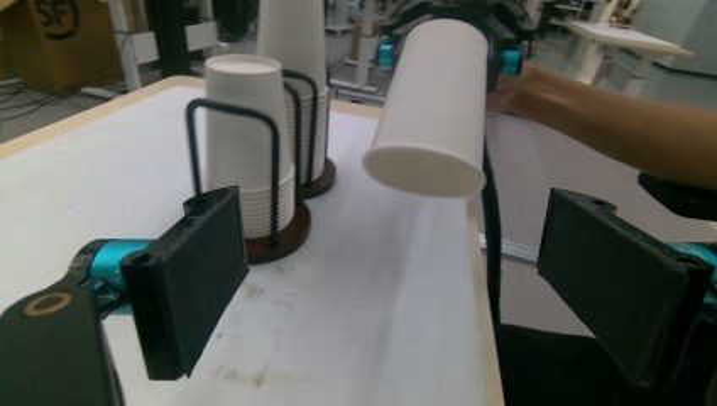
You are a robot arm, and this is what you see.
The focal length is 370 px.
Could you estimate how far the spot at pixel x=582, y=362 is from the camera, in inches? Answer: 15.6 in.
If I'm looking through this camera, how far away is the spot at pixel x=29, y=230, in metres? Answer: 0.310 m.
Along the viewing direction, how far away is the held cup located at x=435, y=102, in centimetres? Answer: 18.2 cm.
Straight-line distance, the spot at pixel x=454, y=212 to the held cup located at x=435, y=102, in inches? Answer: 9.7 in.
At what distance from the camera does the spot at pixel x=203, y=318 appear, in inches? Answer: 2.9 in.
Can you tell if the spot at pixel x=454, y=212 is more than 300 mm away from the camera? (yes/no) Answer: Yes.
